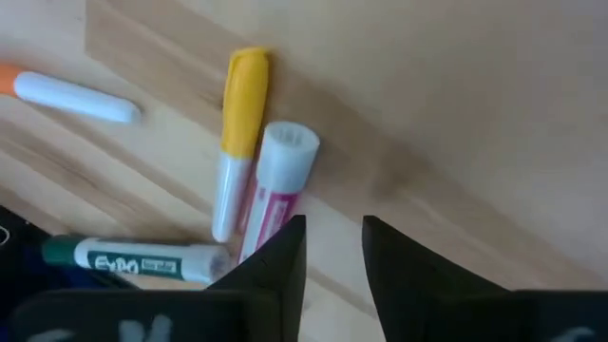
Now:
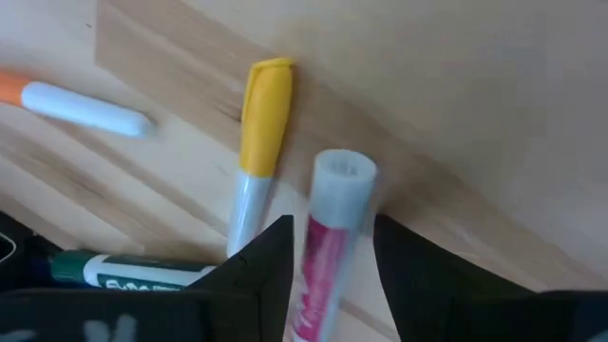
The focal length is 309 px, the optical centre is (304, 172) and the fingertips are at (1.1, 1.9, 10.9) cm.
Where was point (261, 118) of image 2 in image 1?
[240, 102]
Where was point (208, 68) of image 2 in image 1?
[193, 59]
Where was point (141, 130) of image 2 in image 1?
[129, 117]
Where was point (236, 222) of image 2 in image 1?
[220, 204]
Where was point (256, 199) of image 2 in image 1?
[238, 181]
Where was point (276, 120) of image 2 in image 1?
[255, 104]
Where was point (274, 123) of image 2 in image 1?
[252, 107]
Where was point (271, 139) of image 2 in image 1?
[250, 122]
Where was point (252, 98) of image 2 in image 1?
[232, 84]
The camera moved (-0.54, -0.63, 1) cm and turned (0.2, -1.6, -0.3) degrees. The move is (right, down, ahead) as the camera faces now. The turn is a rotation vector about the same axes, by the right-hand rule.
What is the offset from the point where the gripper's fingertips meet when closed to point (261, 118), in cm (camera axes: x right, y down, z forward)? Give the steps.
Same point in image 1: (240, 102)
Lens distortion: small
Without the rotation = (240, 102) rotated by (-0.2, 1.6, 0.3) degrees = (249, 103)
Shift in y = 103 - 118 = -15 px
Pixels from centre = 103 - 172 = -69 px
Depth = (focal length * move down - pixels from centre * move ahead) / shift = (309 * (-0.63) - (-69) * 1) / (-15) = (-194.67 - (-69)) / (-15) = -125.67 / (-15) = 8.4 cm
Right of the camera = (x - centre x) * depth / focal length = (261 - 304) * 8.4 / 309 = -1.2 cm
Down from the camera = (y - centre y) * depth / focal length = (118 - 172) * 8.4 / 309 = -1.5 cm
Offset = (right, down, depth) - fingertips = (-1.2, -1.5, 8.4) - (1.1, 1.9, 10.9) = (-2.3, -3.4, -2.5) cm
Between the fingers? no
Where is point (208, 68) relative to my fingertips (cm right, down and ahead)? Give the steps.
Same point in image 1: (193, 59)
Lens distortion: small
Without the rotation = (193, 59) rotated by (-0.2, 1.6, 0.3) degrees = (203, 61)
Shift in y = 61 - 68 = -7 px, too small to triangulate
Depth ≈ 9.9 cm
Right of the camera = (x - centre x) * depth / focal length = (208 - 304) * 9.9 / 309 = -3.1 cm
Down from the camera = (y - centre y) * depth / focal length = (68 - 172) * 9.9 / 309 = -3.3 cm
Offset = (right, down, depth) - fingertips = (-3.1, -3.3, 9.9) - (1.1, 1.9, 10.9) = (-4.2, -5.2, -1.0) cm
Between the fingers? no
